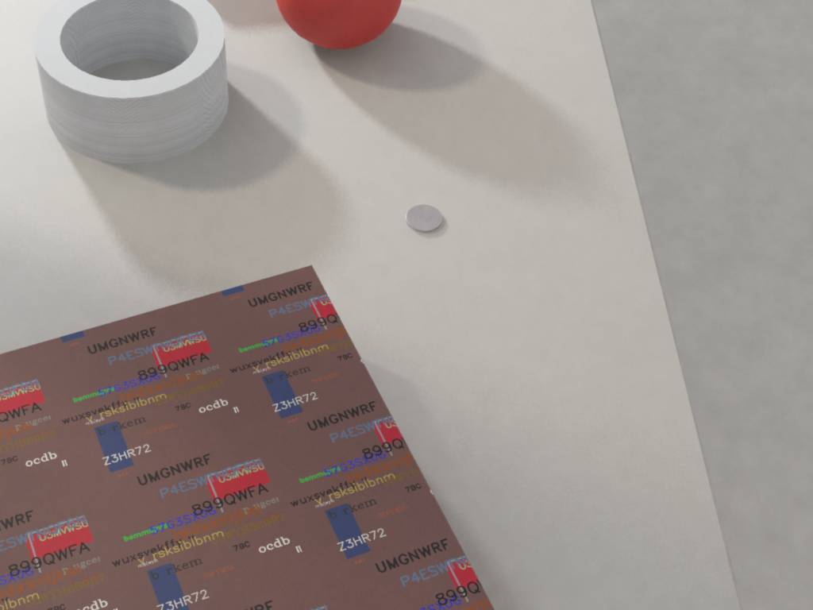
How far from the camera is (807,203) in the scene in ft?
6.61

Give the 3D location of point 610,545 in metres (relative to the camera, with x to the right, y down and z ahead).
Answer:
(0.092, 0.109, 0.673)

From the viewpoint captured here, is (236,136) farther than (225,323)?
Yes

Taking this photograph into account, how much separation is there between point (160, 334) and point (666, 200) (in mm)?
1422

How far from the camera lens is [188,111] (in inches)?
31.90

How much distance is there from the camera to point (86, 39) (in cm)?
85.1

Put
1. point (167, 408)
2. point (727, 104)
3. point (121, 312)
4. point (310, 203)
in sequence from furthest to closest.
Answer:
point (727, 104), point (310, 203), point (121, 312), point (167, 408)

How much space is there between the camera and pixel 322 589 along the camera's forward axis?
1.935 feet

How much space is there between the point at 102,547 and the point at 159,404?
7.4 centimetres

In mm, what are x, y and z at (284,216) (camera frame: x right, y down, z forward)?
(-66, -48, 800)

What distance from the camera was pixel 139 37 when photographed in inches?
34.20

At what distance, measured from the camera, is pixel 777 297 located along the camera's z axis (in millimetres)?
1900

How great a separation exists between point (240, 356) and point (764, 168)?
151.9 cm

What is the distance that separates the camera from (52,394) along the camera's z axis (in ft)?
2.12

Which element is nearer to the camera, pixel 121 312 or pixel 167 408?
pixel 167 408

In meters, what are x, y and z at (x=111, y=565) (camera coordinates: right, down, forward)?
(-0.118, 0.104, 0.593)

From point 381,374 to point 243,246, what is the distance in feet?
0.37

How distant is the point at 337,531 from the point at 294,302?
12.7cm

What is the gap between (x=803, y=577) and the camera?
1627 mm

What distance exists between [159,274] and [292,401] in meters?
0.15

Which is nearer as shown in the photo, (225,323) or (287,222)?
(225,323)

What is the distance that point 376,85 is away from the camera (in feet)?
2.87

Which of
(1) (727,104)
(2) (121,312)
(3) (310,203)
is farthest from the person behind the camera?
(1) (727,104)
